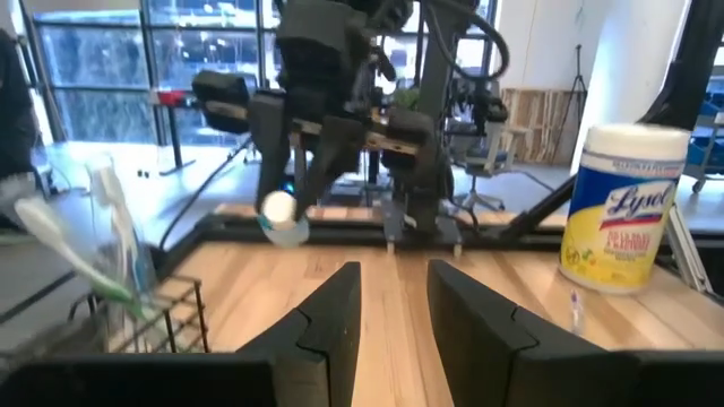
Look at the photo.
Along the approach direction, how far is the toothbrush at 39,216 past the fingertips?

11.3 cm

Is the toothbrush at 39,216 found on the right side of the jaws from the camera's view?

No

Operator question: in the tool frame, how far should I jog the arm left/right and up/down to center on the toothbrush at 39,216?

Left 21.4 cm / down 2.7 cm

